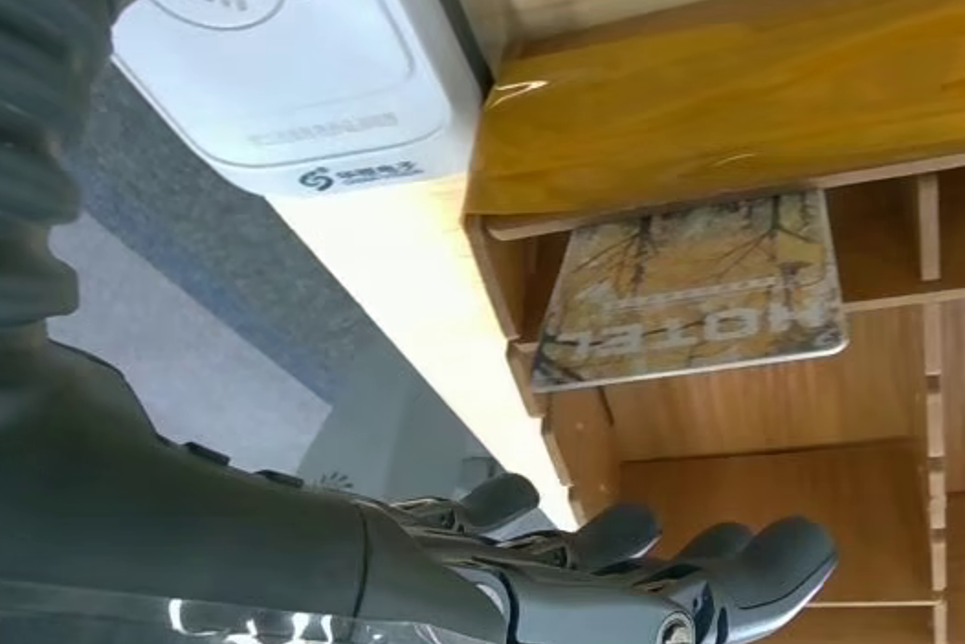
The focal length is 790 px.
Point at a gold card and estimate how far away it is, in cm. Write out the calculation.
Position in the image: (698, 290)
Edges: (548, 309), (835, 270)
Size in pixels = √((835 − 548)² + (309 − 270)²) = 290 px
Physical size ≈ 5.3 cm
Distance from the camera = focal length × physical size / size in pixels = 790 × 5.3 / 290 = 14.4 cm
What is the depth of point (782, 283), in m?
0.137
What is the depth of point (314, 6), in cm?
18.0
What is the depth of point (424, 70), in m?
0.192
